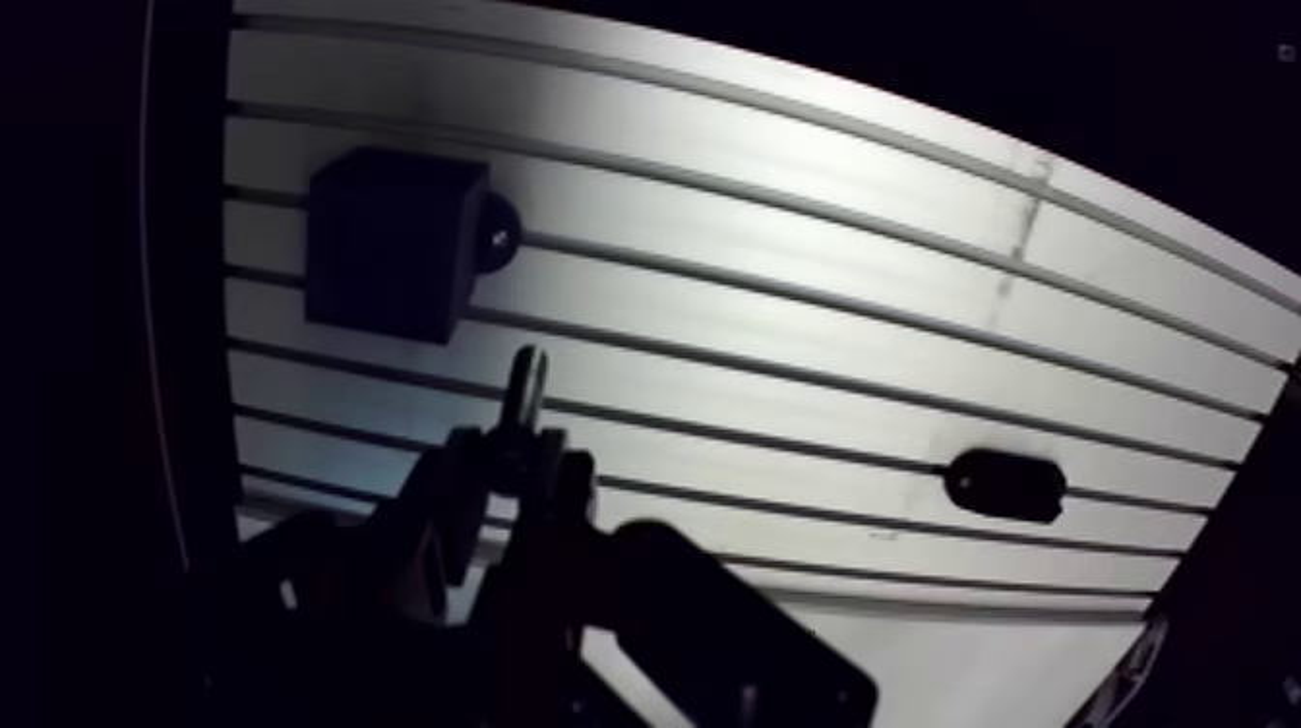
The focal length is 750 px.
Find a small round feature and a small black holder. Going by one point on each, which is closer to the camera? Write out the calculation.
Small round feature: at (498, 215), depth ~ 37.8 cm
Small black holder: at (413, 229), depth ~ 31.9 cm
Compare the depths: 31.9 < 37.8
Closer to the camera: small black holder
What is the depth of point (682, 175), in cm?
38.6
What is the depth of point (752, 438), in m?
0.47
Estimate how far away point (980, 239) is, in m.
0.40
